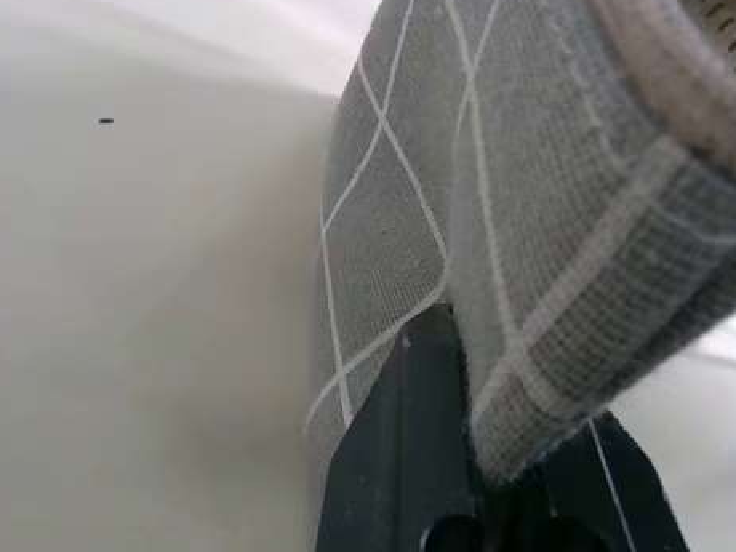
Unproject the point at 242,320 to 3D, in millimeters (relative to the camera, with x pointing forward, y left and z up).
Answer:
(165, 32, -11)

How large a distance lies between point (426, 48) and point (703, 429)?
178 mm

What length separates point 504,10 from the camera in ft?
0.259

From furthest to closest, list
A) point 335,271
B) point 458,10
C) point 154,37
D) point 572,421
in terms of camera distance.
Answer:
point 154,37 → point 335,271 → point 458,10 → point 572,421

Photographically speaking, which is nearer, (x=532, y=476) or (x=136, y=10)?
(x=532, y=476)

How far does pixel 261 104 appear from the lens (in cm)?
22.9

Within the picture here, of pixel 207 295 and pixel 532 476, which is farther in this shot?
pixel 207 295

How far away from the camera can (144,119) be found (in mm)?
201

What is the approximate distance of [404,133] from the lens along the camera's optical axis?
131mm

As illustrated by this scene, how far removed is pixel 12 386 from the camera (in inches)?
5.30

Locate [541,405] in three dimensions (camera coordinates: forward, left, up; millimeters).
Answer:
(59, -17, -12)

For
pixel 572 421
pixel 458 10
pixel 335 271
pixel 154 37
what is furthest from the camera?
pixel 154 37

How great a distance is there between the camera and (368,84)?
0.168 m

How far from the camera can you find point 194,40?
23.4 centimetres

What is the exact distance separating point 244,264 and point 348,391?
6.6 cm

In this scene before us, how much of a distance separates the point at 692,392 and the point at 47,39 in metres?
0.254

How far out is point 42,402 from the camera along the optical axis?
0.135 meters

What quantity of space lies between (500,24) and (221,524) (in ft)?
0.357

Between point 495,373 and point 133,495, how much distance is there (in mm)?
96

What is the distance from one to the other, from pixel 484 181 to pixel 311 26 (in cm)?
22.2

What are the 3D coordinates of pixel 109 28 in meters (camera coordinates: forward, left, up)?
(0.219, 0.086, 0.083)

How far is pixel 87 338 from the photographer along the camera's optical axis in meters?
0.147

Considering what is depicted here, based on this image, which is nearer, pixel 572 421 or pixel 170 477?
pixel 572 421
